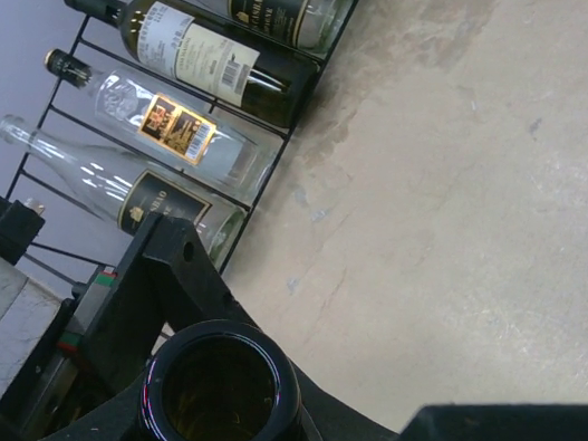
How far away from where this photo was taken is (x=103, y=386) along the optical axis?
15.9 cm

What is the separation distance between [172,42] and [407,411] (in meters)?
0.40

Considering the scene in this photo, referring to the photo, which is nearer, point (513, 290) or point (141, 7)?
point (513, 290)

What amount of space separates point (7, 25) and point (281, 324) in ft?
1.67

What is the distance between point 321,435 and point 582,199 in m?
0.30

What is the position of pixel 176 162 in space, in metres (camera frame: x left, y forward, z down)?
(0.124, 0.498, -0.061)

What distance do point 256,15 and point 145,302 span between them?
392mm

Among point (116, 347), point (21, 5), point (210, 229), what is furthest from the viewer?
point (21, 5)

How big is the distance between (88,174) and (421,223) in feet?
1.12

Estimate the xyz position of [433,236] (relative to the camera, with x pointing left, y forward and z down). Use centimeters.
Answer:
(-10.3, 38.0, 1.2)

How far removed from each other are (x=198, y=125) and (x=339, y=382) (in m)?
0.28

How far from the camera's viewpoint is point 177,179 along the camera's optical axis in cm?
50.0

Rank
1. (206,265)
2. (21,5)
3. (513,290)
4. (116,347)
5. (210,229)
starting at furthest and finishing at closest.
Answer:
(21,5)
(210,229)
(513,290)
(206,265)
(116,347)

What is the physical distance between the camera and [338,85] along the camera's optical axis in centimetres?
51.8

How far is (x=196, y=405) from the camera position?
0.11 metres

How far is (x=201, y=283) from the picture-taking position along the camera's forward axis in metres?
0.18

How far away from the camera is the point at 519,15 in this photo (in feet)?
1.30

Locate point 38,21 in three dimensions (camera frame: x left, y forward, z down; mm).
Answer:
(332, 597, -259)

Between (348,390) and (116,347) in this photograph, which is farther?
(348,390)

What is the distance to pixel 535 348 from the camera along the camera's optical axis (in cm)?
30.6

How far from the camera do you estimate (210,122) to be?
1.614 feet

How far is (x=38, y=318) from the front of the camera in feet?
0.46

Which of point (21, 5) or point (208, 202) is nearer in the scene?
point (208, 202)
